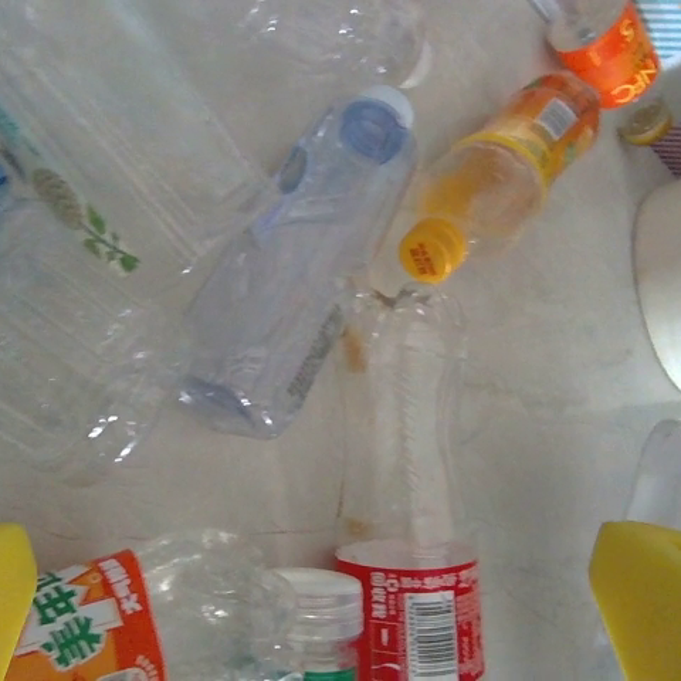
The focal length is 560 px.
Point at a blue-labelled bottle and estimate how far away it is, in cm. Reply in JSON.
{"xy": [266, 315], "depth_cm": 19.7}
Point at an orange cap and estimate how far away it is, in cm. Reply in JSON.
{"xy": [433, 247], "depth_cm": 27.4}
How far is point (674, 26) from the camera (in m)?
0.467
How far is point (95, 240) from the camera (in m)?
0.178
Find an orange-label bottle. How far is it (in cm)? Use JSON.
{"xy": [619, 63], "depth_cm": 43.8}
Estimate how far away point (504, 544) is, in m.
0.339
